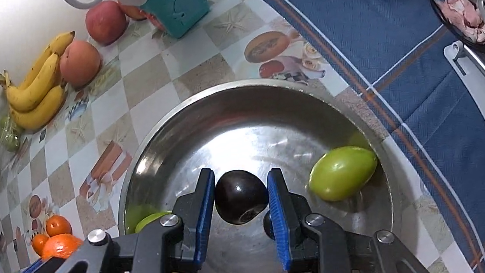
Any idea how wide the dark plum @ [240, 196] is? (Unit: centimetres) 2.8 centimetres.
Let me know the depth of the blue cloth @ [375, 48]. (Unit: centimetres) 21.9 centimetres.
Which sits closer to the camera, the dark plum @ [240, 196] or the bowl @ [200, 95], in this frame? The dark plum.
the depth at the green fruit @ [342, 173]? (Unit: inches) 5.8 inches.
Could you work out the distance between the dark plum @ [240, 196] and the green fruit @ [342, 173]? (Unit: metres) 0.079 metres.
